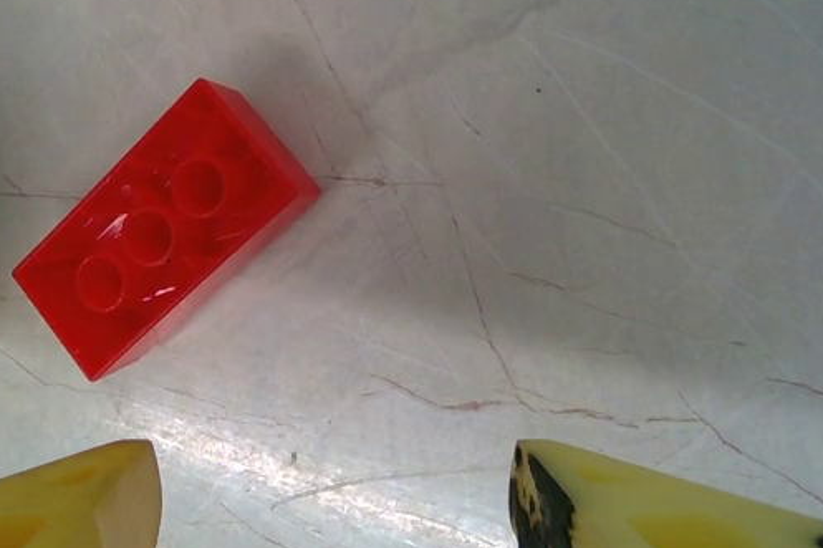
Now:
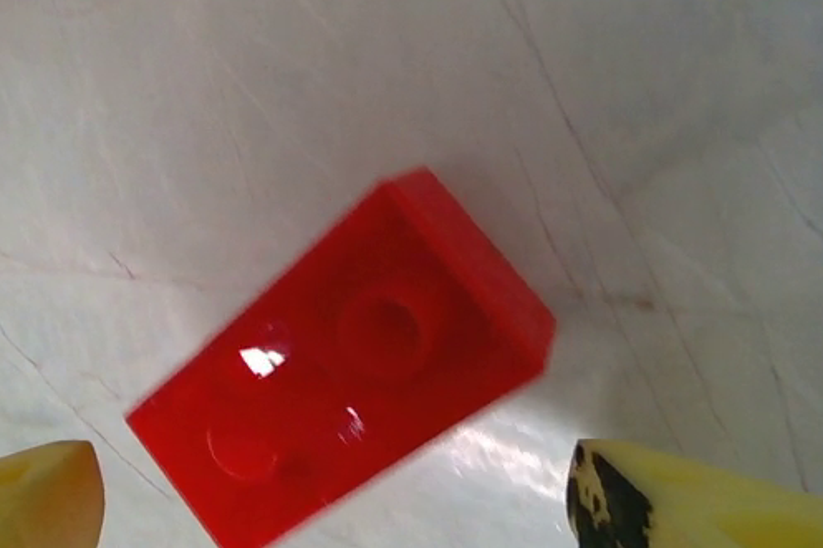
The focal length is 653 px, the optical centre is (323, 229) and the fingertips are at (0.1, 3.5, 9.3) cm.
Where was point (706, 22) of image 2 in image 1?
[403, 1]
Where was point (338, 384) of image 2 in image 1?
[169, 225]
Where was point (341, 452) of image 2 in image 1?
[171, 277]
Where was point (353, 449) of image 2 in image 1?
[179, 273]
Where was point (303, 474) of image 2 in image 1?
[144, 298]
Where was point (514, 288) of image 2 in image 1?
[291, 162]
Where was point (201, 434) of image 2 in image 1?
[71, 279]
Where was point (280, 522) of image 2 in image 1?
[127, 339]
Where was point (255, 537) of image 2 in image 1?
[107, 353]
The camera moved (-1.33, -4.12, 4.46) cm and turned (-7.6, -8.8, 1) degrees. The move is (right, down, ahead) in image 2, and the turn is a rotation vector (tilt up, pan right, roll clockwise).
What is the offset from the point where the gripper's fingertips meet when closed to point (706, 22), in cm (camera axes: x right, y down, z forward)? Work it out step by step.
Same point in image 1: (403, 1)
Lens distortion: small
With the camera's turn undone = (403, 1) rotated by (7.6, 8.8, -1) degrees = (511, -114)
Disparity in x = 511 - 706 = -195 px
Pixels from centre = 511 - 323 = 188 px
Depth = (focal length * move right - pixels from centre * move ahead) / disparity = (653 * (-1.33) - 188 * 4.46) / (-195) = (-868.49 - 838.48) / (-195) = -1706.97 / (-195) = 8.8 cm
Right of the camera = (x - centre x) * depth / focal length = (706 - 323) * 8.8 / 653 = 5.2 cm
Down from the camera = (y - centre y) * depth / focal length = (22 - 229) * 8.8 / 653 = -2.8 cm
Offset = (right, down, depth) - fingertips = (5.2, -2.8, 8.8) - (0.1, 3.5, 9.3) = (5.1, -6.3, -0.5) cm
Would closing now pinch that exact spot? no
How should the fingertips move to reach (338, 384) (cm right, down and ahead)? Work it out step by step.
Same point in image 1: (169, 225)
Lens distortion: small
With the camera's turn undone = (169, 225) rotated by (7.6, 8.8, -1) degrees = (270, 141)
Disparity in y = 141 - 384 = -243 px
Pixels from centre = 141 - 229 = -88 px
Depth = (focal length * move down - pixels from centre * move ahead) / disparity = (653 * (-4.12) - (-88) * 4.46) / (-243) = (-2690.36 - (-392.48)) / (-243) = -2297.88 / (-243) = 9.5 cm
Right of the camera = (x - centre x) * depth / focal length = (338 - 323) * 9.5 / 653 = 0.2 cm
Down from the camera = (y - centre y) * depth / focal length = (384 - 229) * 9.5 / 653 = 2.3 cm
Offset = (right, down, depth) - fingertips = (0.2, 2.3, 9.5) - (0.1, 3.5, 9.3) = (0.1, -1.2, 0.2) cm
Would closing now pinch that exact spot? maybe
